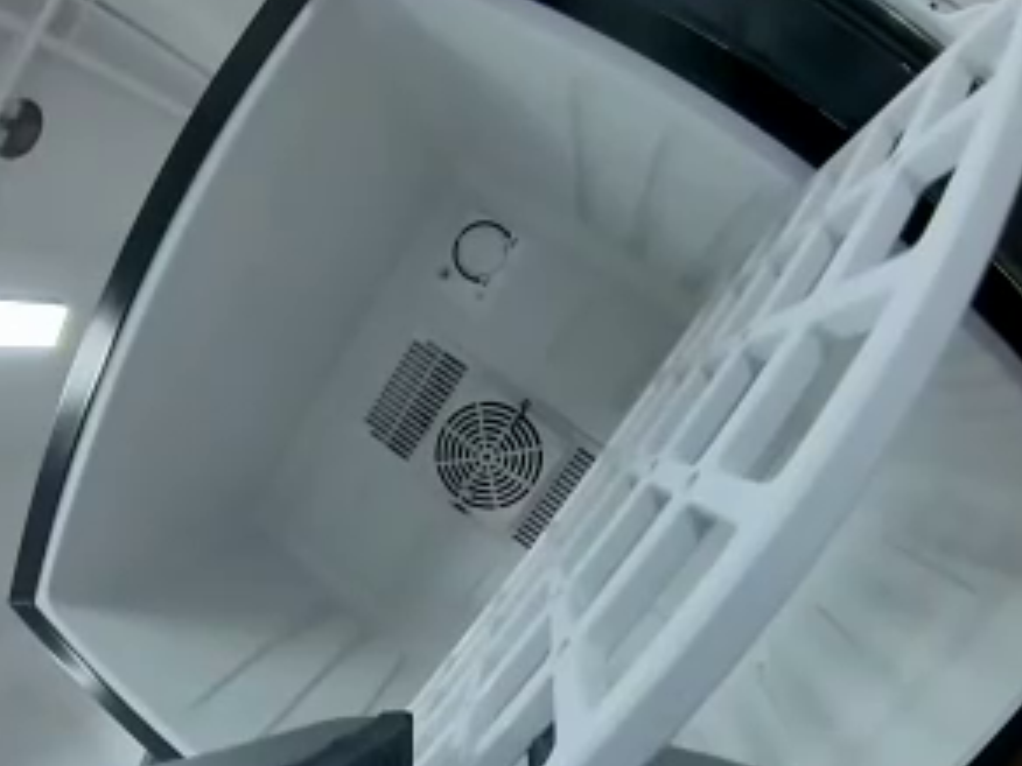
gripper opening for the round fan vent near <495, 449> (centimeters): 8.1
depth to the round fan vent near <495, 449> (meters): 0.385
